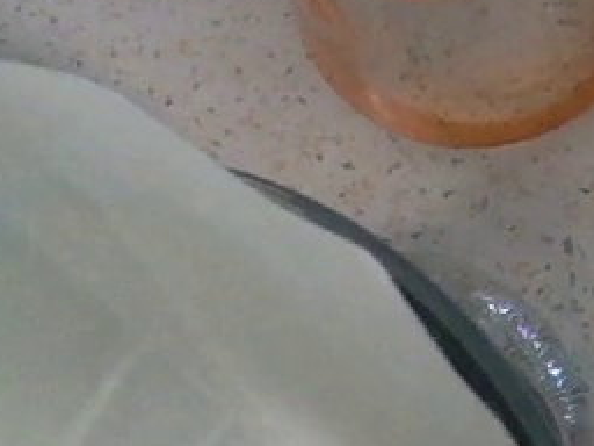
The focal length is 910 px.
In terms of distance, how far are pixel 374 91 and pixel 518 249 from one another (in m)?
0.062

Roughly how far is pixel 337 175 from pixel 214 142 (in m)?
0.039

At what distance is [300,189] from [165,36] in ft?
0.207

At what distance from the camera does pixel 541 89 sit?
252 millimetres

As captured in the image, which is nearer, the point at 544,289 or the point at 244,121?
the point at 544,289

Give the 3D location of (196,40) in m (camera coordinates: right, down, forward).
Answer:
(-0.029, -0.054, 0.285)

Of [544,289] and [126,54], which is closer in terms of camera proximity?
[544,289]

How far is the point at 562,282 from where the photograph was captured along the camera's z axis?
0.245m

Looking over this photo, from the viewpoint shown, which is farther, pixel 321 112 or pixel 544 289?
pixel 321 112

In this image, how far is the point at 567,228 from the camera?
0.246 metres

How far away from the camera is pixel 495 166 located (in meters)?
0.254

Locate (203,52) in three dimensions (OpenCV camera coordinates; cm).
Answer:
(-2.7, -5.0, 28.4)

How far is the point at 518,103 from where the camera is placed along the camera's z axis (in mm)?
253

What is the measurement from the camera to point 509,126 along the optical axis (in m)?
0.253

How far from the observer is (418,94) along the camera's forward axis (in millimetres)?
262

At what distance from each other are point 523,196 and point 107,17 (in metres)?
0.138

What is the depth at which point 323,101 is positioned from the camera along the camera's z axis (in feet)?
0.889
